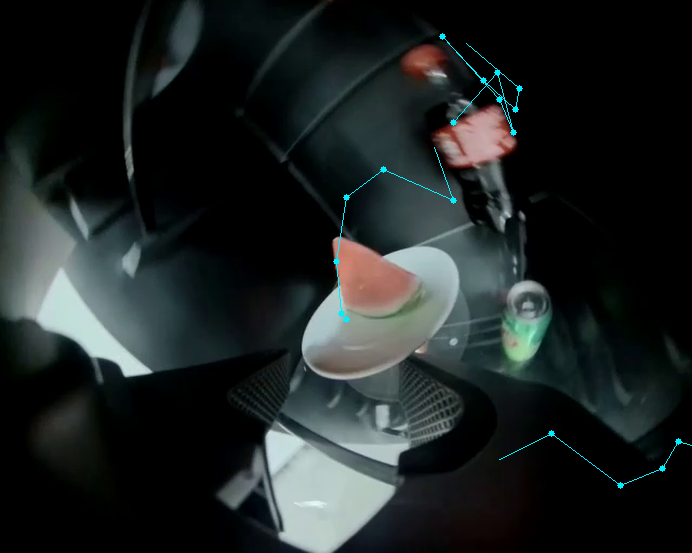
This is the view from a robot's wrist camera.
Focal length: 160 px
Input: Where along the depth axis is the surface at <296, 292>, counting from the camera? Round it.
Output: About 19 cm.
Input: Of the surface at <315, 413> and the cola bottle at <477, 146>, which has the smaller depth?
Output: The cola bottle at <477, 146>.
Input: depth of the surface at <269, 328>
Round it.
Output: About 16 cm.
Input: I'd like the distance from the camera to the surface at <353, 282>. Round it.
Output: About 12 cm.
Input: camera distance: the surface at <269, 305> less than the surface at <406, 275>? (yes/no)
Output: No.
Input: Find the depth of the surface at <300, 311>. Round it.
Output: About 19 cm.
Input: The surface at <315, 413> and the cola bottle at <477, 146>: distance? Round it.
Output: About 31 cm.
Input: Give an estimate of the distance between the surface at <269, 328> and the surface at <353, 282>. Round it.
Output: About 11 cm.
